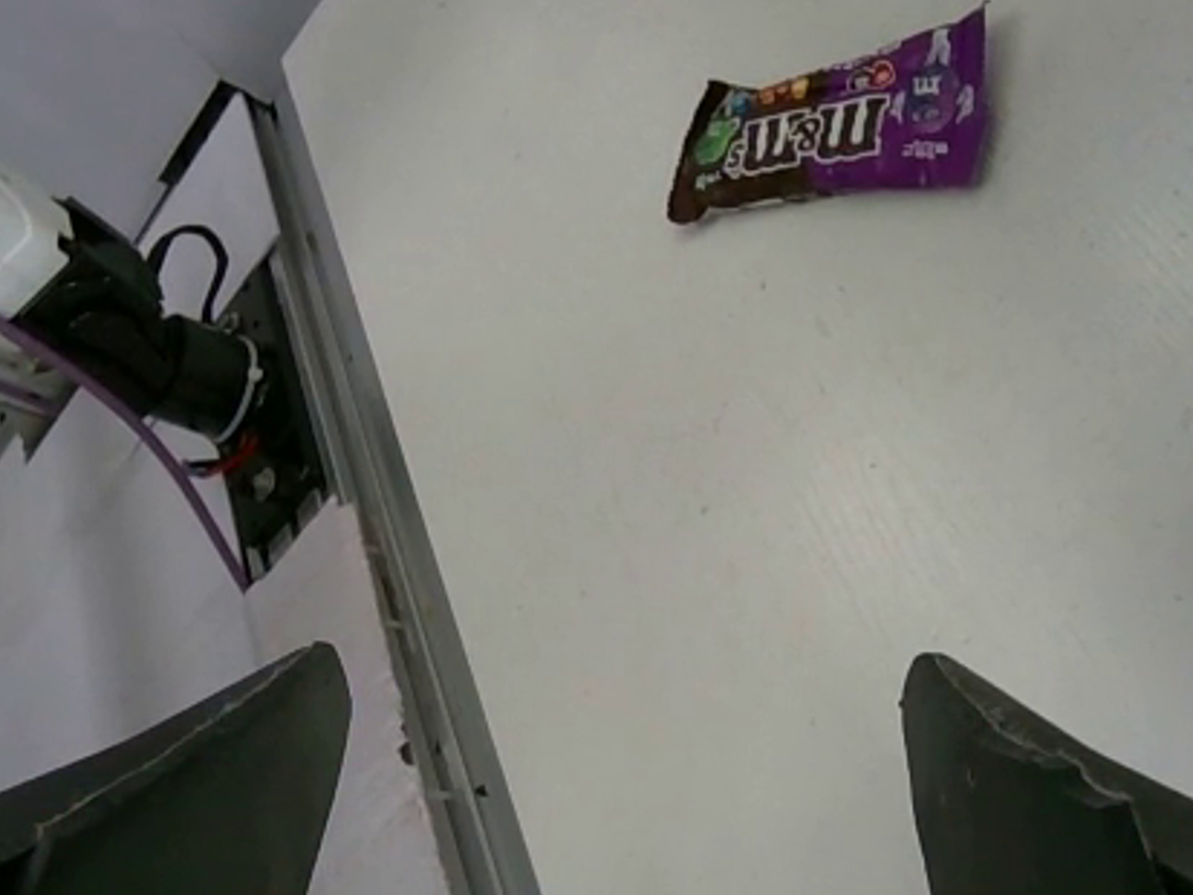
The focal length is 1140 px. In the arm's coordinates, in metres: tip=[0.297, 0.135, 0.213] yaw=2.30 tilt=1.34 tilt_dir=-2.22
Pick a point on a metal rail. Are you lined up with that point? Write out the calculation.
Metal rail: at (434, 766)
Going straight down, the gripper lands at: (1130, 842)
Gap right in the image ≈ -0.294 m
Gap up in the image ≈ 0.057 m
Image right, in the arm's axes = (cos(yaw), sin(yaw)) = (cos(2.30), sin(2.30)) = (-0.666, 0.746)
Image up, in the arm's axes = (-sin(yaw), cos(yaw)) = (-0.746, -0.666)
Move = gap right × image right + gap up × image up = -0.294 × (-0.666, 0.746) + 0.057 × (-0.746, -0.666) = (0.153, -0.257) m
Goal = tip + move = (0.297, 0.135) + (0.153, -0.257) = (0.450, -0.122) m
Distance to move = √(0.153² + (-0.257)²) = 0.299 m
Lined up (within 0.02 m)? 0.299 ≥ 0.02, so no
